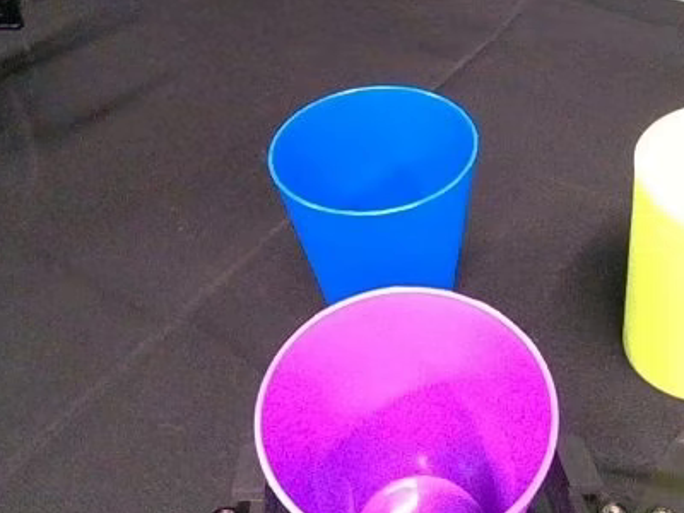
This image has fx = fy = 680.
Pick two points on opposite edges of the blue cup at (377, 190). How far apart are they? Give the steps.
Actual size ~ 5.4 cm
Opposite edges: (285, 202), (470, 180)
Apparent size = sqrt((470 - 285)**2 + (202 - 180)**2) = 186 px
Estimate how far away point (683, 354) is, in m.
0.206
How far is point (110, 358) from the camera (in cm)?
26.2
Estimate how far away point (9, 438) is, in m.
0.241
